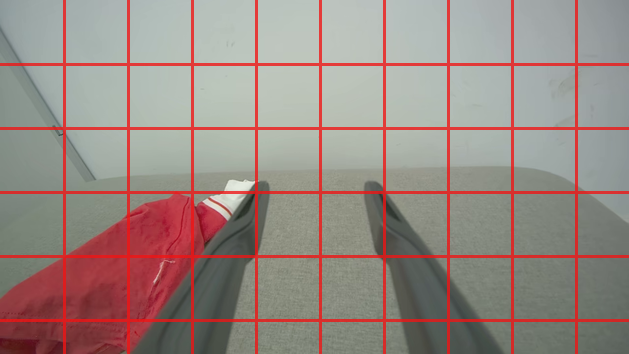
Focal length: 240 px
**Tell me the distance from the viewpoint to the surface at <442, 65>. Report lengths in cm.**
50.1 cm.

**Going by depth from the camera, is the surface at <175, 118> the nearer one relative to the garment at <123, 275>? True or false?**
False.

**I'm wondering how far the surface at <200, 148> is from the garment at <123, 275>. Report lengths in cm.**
51.6 cm.

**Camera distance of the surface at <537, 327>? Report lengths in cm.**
19.7 cm.

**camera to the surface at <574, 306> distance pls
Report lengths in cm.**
20.6 cm.

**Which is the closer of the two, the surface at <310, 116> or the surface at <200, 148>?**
The surface at <310, 116>.

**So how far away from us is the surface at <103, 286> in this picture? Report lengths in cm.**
21.3 cm.

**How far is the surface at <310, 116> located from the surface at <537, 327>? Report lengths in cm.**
52.6 cm.

